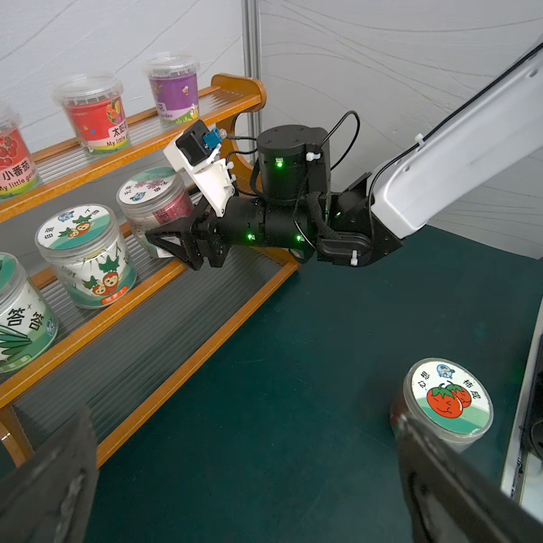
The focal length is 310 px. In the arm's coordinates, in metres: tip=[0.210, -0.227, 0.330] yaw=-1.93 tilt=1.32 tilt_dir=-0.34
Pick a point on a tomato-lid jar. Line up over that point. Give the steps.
Tomato-lid jar: pixel (445, 400)
Spot straight below the gripper: below the picture
Error right in the picture ≈ 0.198 m
Error up in the picture ≈ 0.116 m
Picture right, in the arm's axes = (cos(yaw), sin(yaw)) = (cos(-1.93), sin(-1.93)) = (-0.352, -0.936)
Picture up, in the arm's axes = (-sin(yaw), cos(yaw)) = (0.936, -0.352)
Move = error right · picture right + error up · picture up = 0.198 · (-0.352, -0.936) + 0.116 · (0.936, -0.352) = (0.039, -0.226) m
Target = tip + move = (0.210, -0.227) + (0.039, -0.226) = (0.249, -0.453) m
Length of the move = √(0.039² + (-0.226)²) = 0.229 m
Lined up before the move (within 0.02 m)? 0.229 ≥ 0.02, so no
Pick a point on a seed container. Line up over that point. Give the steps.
Seed container: pixel (154, 197)
Spot straight below the gripper: below the picture
Error right in the picture ≈ -0.110 m
Error up in the picture ≈ 0.268 m
Picture right, in the arm's axes = (cos(yaw), sin(yaw)) = (cos(-1.93), sin(-1.93)) = (-0.352, -0.936)
Picture up, in the arm's axes = (-sin(yaw), cos(yaw)) = (0.936, -0.352)
Move = error right · picture right + error up · picture up = -0.110 · (-0.352, -0.936) + 0.268 · (0.936, -0.352) = (0.290, 0.009) m
Target = tip + move = (0.210, -0.227) + (0.290, 0.009) = (0.500, -0.218) m
Length of the move = √(0.290² + 0.009²) = 0.290 m
Lined up before the move (within 0.02 m)? 0.290 ≥ 0.02, so no
